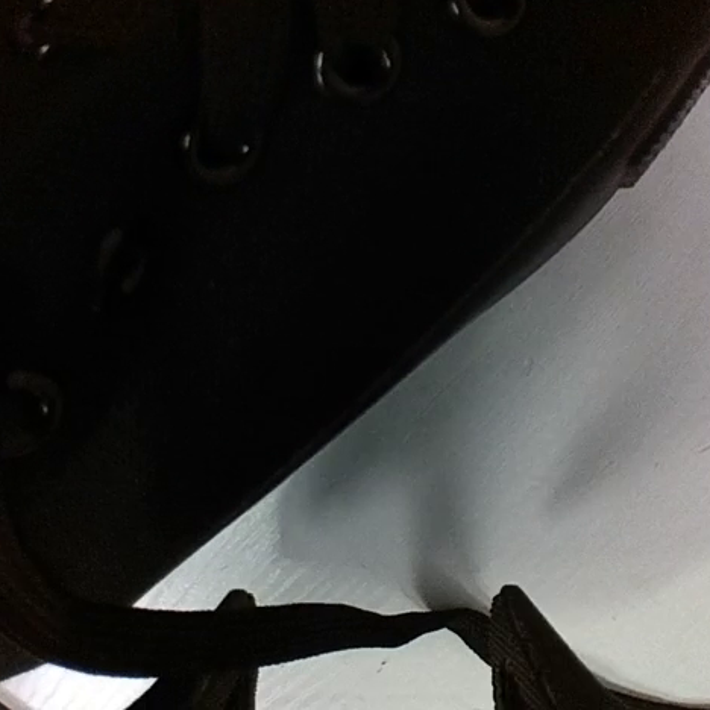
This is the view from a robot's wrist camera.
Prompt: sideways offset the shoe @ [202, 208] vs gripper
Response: Just about 0.020 metres left.

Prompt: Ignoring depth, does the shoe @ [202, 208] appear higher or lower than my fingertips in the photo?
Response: The shoe @ [202, 208] is higher in the photo.

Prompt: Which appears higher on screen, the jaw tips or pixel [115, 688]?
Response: The jaw tips are higher in the photo.

